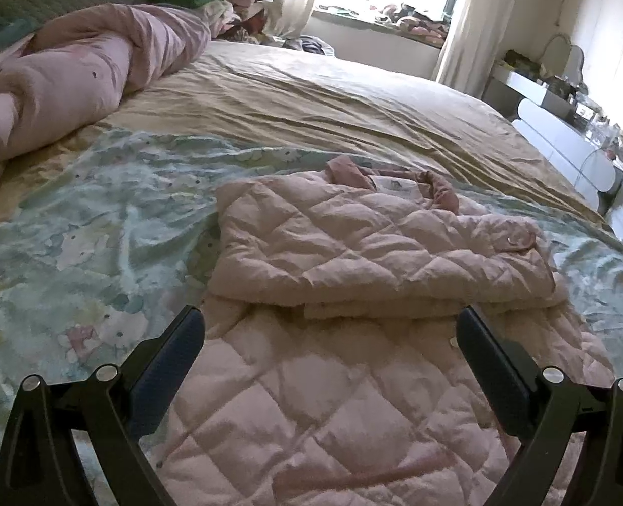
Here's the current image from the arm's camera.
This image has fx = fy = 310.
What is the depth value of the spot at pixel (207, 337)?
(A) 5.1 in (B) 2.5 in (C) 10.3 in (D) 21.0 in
(C) 10.3 in
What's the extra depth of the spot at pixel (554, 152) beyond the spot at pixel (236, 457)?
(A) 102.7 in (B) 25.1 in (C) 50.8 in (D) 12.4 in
(C) 50.8 in
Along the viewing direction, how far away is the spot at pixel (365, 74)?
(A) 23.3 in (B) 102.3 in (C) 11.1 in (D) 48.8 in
(D) 48.8 in
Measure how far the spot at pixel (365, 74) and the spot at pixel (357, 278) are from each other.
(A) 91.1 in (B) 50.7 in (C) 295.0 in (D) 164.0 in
(B) 50.7 in
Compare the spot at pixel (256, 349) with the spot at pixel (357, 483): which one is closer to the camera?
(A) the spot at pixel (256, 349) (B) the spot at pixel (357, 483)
(B) the spot at pixel (357, 483)
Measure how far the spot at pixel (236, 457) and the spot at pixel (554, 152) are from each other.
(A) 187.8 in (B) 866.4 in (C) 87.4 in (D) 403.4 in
(C) 87.4 in
